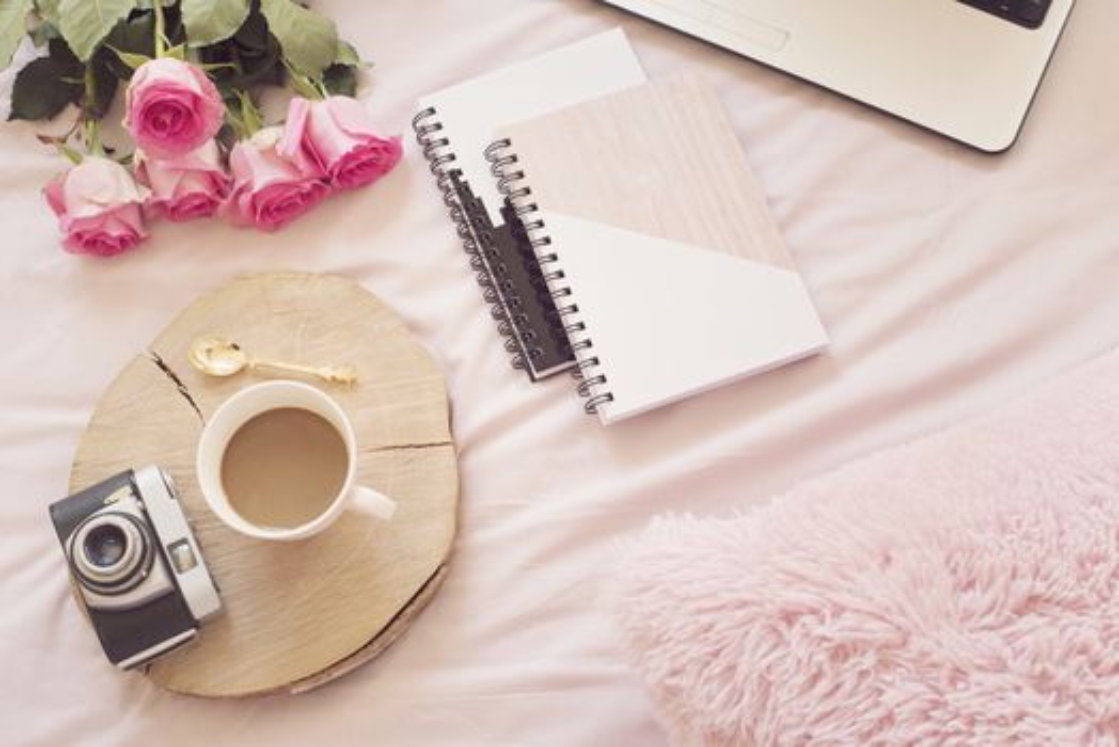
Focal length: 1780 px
The white coffee cup is roughly 9.8 cm across.
For the white notebook seen at (477,188), the width is 15.3 cm.
The longest visible dimension of the wood-patterned notebook cover is 20.7 cm.
The real-world width of the wooden tree slice tray is close to 26.0 cm.
